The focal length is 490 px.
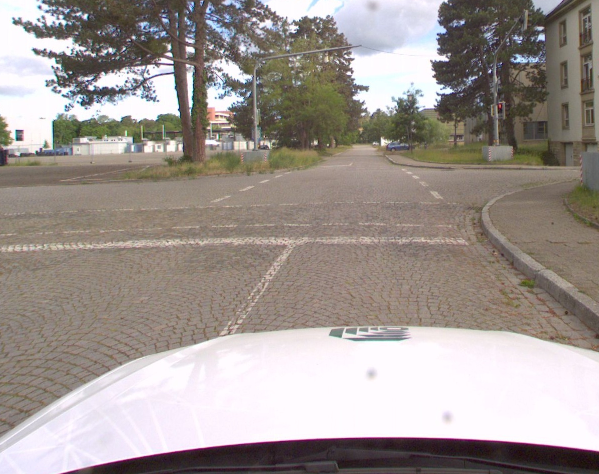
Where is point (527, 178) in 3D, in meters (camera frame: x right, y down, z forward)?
(8.61, -2.09, 17.24)

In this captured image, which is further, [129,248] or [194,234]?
[194,234]

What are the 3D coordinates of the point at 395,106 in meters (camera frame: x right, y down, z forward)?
(11.08, -14.63, 53.30)

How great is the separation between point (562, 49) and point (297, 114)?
3161 centimetres

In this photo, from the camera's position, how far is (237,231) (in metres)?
9.03

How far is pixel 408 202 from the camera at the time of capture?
1184cm

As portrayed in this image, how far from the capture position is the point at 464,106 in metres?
39.2

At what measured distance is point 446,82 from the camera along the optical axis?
132 feet

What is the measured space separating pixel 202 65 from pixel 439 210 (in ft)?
68.2

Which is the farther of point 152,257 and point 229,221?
point 229,221

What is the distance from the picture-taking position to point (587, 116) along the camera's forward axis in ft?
111

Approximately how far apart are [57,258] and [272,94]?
49336 mm

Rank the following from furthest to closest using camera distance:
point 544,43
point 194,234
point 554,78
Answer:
point 544,43 > point 554,78 > point 194,234

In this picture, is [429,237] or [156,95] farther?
[156,95]

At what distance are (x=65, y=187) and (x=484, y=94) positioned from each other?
119 feet

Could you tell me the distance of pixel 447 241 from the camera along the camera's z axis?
24.7 feet

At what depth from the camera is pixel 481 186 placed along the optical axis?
1490 centimetres

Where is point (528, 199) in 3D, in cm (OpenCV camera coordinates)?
(554, -85, 1114)

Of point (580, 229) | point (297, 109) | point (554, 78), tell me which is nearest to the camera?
point (580, 229)

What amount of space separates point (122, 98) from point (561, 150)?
113 feet

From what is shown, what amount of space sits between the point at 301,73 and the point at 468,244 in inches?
2153

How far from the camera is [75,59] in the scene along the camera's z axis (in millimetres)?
23239

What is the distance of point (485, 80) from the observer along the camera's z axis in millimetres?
46007
